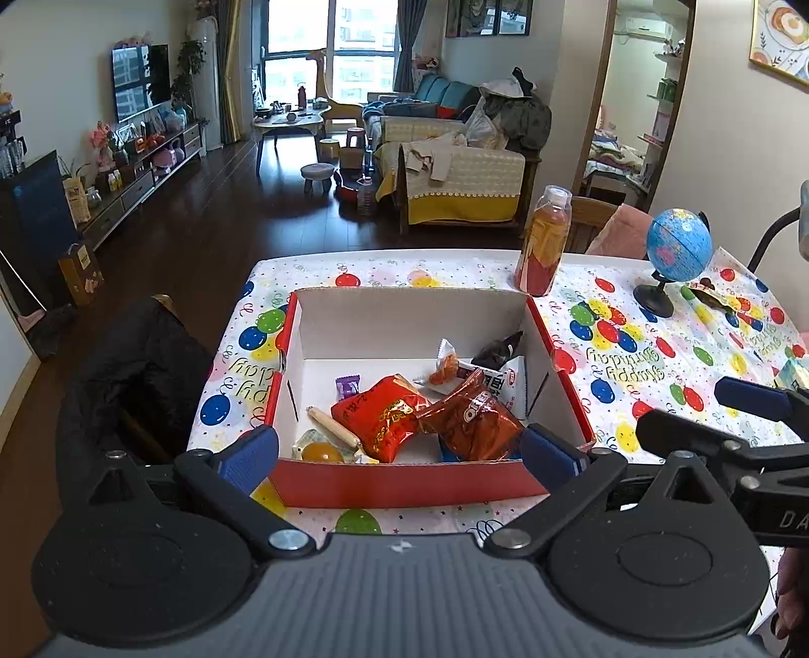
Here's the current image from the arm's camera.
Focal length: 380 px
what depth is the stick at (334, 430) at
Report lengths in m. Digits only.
0.39
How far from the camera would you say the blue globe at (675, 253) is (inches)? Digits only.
21
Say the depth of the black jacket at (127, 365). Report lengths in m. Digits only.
0.45
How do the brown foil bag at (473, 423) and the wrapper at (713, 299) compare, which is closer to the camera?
brown foil bag
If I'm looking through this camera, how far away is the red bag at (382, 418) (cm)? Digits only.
36
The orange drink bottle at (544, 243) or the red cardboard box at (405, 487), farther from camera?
orange drink bottle
